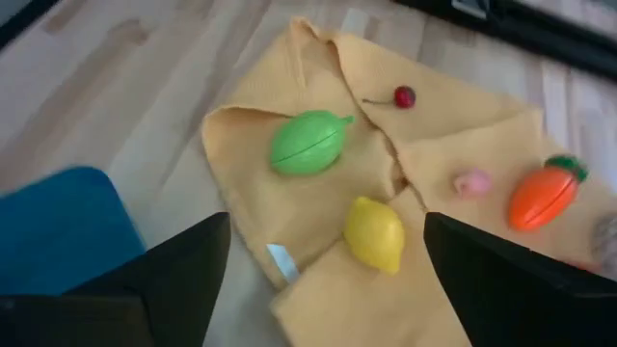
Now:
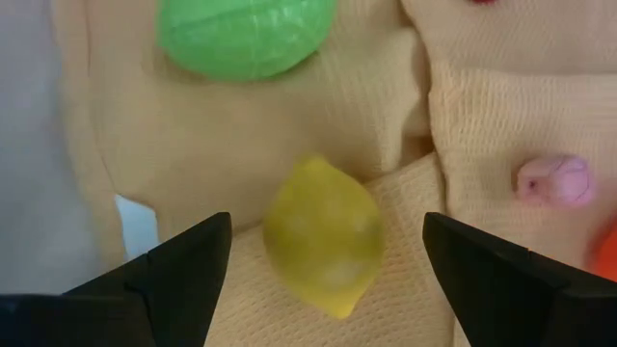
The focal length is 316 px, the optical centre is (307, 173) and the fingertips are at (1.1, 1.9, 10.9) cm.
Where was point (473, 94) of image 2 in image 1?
[418, 153]
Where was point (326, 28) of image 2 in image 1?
[343, 141]
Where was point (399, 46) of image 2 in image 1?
[375, 139]
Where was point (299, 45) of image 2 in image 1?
[335, 152]
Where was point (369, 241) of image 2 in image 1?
[397, 228]
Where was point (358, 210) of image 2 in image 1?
[389, 217]
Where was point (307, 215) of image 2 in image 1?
[366, 222]
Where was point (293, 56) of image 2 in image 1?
[333, 157]
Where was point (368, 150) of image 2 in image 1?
[379, 190]
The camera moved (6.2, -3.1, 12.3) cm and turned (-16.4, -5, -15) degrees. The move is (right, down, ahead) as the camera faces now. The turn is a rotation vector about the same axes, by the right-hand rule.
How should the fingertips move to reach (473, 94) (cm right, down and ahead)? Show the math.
In image 1: (418, 153)
Lens distortion: small
Corrected for the turn = (418, 153) rotated by (16.4, 5, 15) degrees = (470, 93)
Parallax in x = 470 - 473 = -3 px, too small to triangulate
Depth ~ 14.1 cm
Right of the camera = (x - centre x) * depth / focal length = (473 - 307) * 14.1 / 316 = 7.4 cm
Down from the camera = (y - centre y) * depth / focal length = (94 - 173) * 14.1 / 316 = -3.5 cm
Offset = (right, down, depth) - fingertips = (7.4, -3.5, 14.1) - (1.1, 1.9, 10.9) = (6.3, -5.4, 3.2) cm
Between the fingers? no
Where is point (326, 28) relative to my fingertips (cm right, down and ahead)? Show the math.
In image 1: (343, 141)
Lens distortion: small
Corrected for the turn = (343, 141) rotated by (16.4, 5, 15) degrees = (395, 60)
Parallax in x = 395 - 326 = 69 px
Pixels from centre = 395 - 307 = 88 px
Depth = (focal length * move right - pixels from centre * move ahead) / parallax = (316 * 6.2 - 88 * 12.3) / 69 = (1959.2 - 1082.4) / 69 = 876.8 / 69 = 12.7 cm
Right of the camera = (x - centre x) * depth / focal length = (326 - 307) * 12.7 / 316 = 0.8 cm
Down from the camera = (y - centre y) * depth / focal length = (28 - 173) * 12.7 / 316 = -5.8 cm
Offset = (right, down, depth) - fingertips = (0.8, -5.8, 12.7) - (1.1, 1.9, 10.9) = (-0.3, -7.7, 1.8) cm
Between the fingers? no
